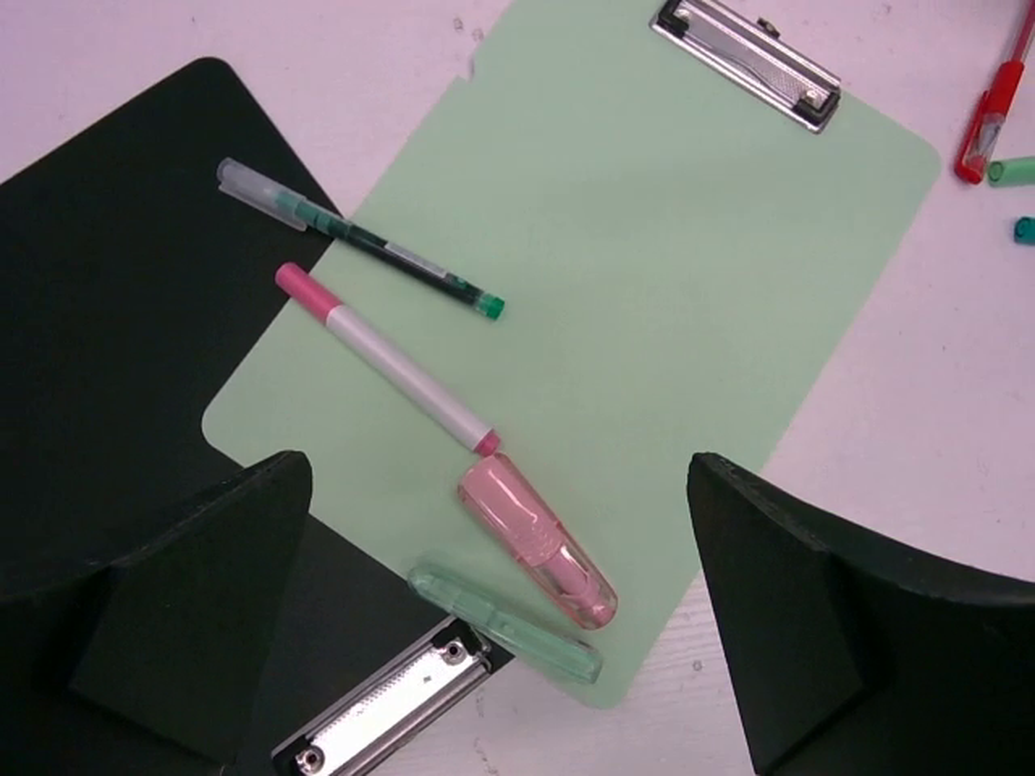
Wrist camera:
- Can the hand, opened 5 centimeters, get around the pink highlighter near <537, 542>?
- Yes.
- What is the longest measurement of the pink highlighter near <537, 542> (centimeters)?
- I'd put the pink highlighter near <537, 542> at 9 centimeters.
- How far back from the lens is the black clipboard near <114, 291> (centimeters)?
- 28 centimeters.
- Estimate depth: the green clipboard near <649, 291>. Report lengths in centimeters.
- Approximately 29 centimeters.
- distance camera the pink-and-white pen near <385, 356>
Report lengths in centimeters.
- 28 centimeters from the camera.
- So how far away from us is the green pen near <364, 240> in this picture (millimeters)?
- About 280 millimeters from the camera.
